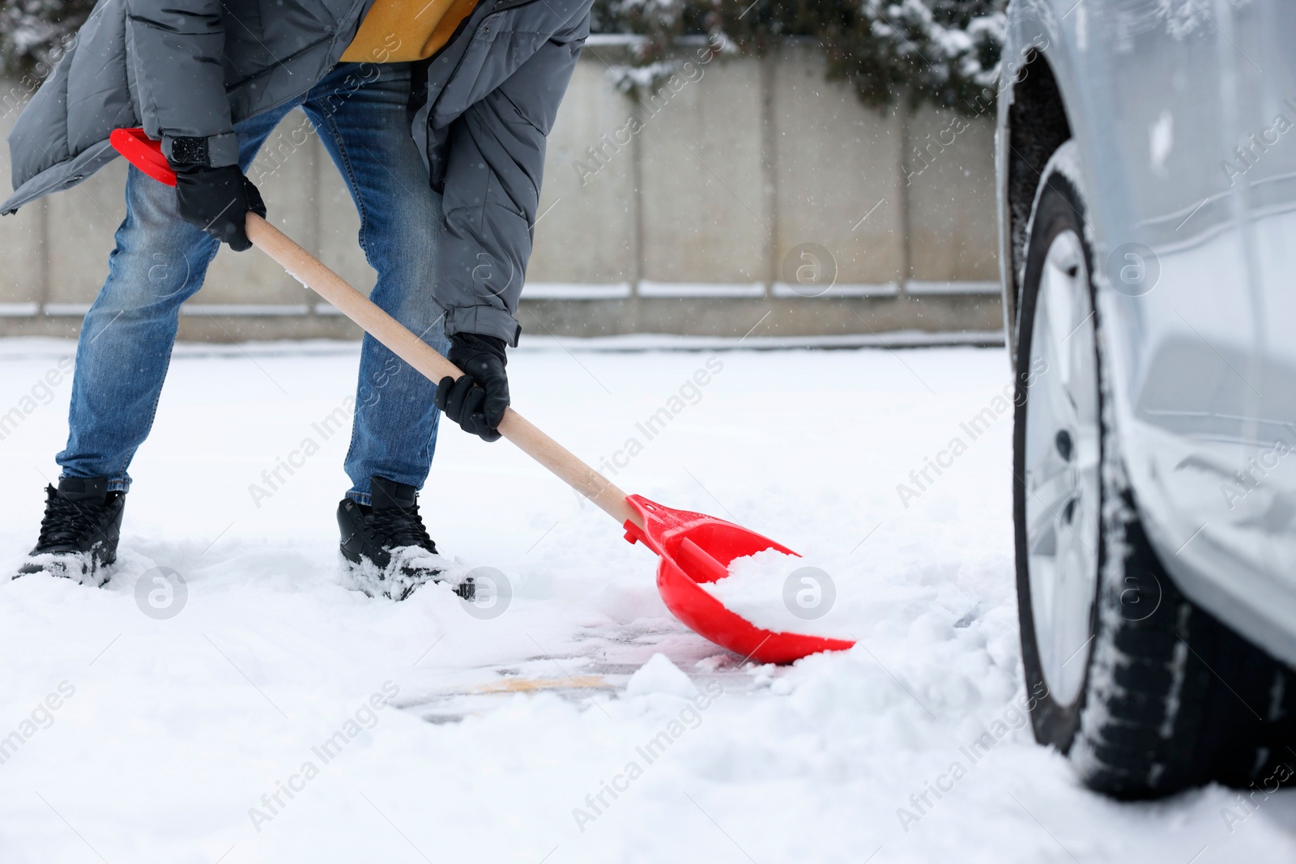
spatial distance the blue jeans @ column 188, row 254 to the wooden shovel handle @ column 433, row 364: 0.39 meters
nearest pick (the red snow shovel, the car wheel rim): The car wheel rim
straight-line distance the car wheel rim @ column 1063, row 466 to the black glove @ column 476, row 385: 0.86 meters
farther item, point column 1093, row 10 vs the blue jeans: The blue jeans
